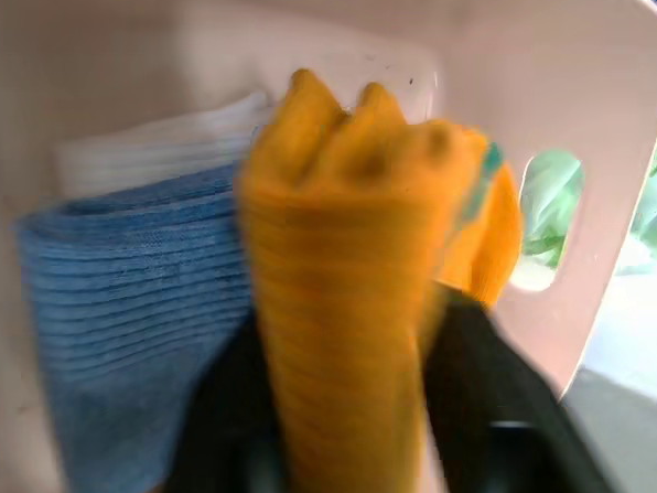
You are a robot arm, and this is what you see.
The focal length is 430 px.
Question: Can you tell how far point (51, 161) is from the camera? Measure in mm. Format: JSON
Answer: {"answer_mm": 110}

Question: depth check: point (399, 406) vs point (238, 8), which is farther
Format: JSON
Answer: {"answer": "point (238, 8)"}

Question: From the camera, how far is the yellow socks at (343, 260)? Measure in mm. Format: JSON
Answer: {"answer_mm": 57}

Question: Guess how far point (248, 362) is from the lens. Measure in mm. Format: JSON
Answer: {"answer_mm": 62}

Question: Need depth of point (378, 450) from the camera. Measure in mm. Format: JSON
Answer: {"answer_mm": 62}

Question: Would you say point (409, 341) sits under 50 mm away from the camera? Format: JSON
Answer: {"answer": false}

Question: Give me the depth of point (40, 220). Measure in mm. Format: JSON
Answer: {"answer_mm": 94}

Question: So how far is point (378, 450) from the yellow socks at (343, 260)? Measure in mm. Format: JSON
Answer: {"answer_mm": 28}

